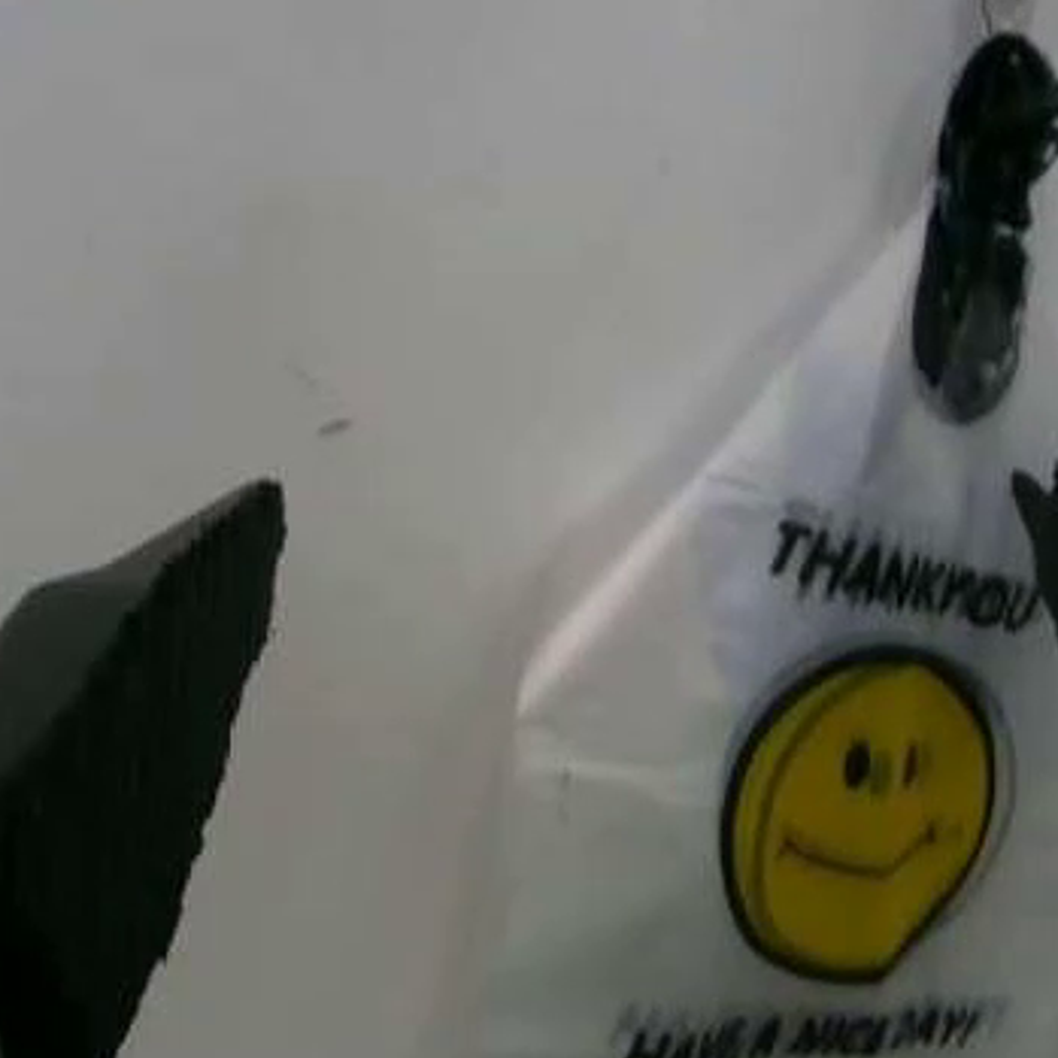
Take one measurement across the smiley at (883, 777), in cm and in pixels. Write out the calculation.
Actual span ≈ 13.5 cm
Opposite edges: (741, 929), (971, 684)
Span in pixels = √((971 − 741)² + (929 − 684)²) = 336 px
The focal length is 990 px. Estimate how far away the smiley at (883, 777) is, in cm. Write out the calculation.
Depth = focal length × actual span / span in pixels = 990 × 13.5 / 336 = 39.8 cm
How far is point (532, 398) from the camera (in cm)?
39.5
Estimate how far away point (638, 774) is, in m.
0.38
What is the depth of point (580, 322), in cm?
39.3
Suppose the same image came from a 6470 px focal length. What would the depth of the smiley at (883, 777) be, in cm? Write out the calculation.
Depth = focal length × actual span / span in pixels = 6470 × 13.5 / 336 = 260.0 cm
